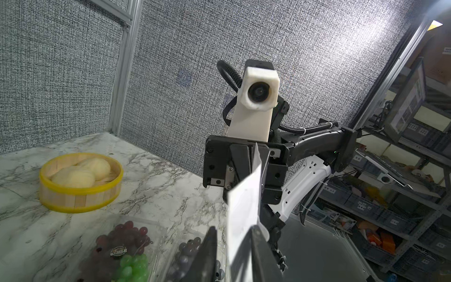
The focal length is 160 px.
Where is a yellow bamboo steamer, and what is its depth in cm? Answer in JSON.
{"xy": [63, 199], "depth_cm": 34.7}
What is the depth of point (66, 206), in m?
0.354
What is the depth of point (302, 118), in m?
0.666
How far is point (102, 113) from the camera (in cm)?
68.1
